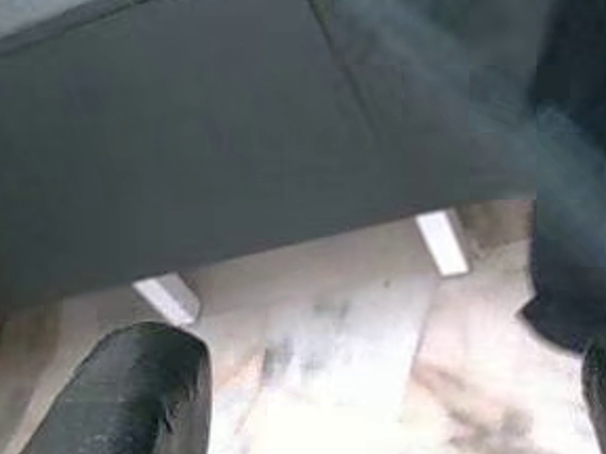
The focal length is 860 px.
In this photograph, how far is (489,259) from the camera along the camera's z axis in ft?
3.462

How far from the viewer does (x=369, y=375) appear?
3.359 feet

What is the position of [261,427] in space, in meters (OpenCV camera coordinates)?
(-0.050, 0.251, 1.044)

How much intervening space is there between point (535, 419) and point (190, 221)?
42.5 cm

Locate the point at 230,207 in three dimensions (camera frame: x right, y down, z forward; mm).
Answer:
(-72, -19, 866)

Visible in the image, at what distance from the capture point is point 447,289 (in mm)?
1055

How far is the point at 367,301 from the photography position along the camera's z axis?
109.8cm

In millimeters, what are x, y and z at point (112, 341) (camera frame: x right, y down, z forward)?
(-20, 12, 88)

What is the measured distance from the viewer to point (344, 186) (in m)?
0.825

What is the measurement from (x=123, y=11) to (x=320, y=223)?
297mm

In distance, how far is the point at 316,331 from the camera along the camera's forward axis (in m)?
1.104

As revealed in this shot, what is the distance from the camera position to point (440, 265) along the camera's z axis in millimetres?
1016

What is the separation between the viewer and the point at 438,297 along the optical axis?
1.051 metres

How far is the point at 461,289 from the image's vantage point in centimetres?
104.6
